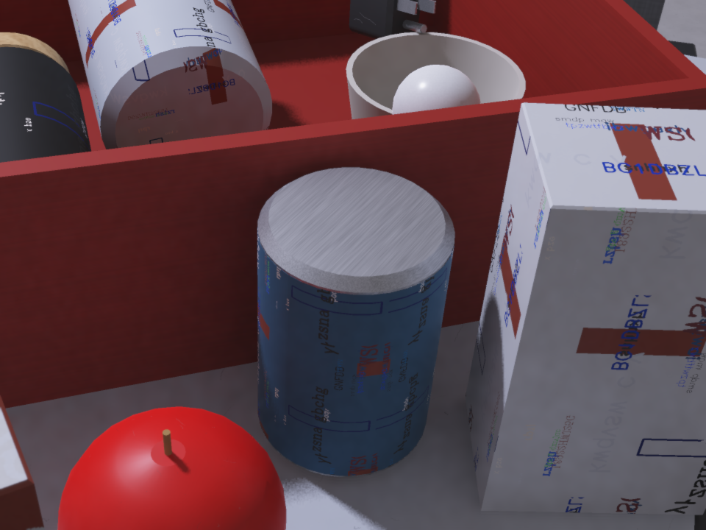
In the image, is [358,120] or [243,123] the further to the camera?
[243,123]

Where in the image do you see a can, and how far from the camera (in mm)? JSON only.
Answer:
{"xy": [349, 317], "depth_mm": 362}

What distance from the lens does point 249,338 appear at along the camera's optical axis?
462mm

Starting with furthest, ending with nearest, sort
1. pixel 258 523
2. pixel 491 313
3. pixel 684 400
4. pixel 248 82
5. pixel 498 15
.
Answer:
pixel 498 15 > pixel 248 82 > pixel 491 313 > pixel 684 400 > pixel 258 523

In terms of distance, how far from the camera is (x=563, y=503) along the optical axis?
41.3cm

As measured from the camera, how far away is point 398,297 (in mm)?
360

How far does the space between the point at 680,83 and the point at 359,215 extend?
17.0 cm

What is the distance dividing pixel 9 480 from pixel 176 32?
0.34 meters

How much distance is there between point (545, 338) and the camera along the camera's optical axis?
35.3 centimetres

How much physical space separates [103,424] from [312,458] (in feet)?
0.31

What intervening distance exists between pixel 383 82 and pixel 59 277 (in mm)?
220

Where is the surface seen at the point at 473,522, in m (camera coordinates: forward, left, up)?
(0.412, -0.049, -0.104)

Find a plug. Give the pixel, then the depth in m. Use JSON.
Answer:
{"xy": [387, 16], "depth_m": 0.546}

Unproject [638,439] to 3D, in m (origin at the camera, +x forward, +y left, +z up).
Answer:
(0.389, -0.109, -0.066)

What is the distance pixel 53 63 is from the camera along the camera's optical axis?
497mm

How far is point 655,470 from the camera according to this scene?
401mm

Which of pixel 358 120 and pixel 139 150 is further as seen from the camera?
pixel 358 120

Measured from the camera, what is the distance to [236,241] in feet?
1.39

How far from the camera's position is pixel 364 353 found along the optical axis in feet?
1.23
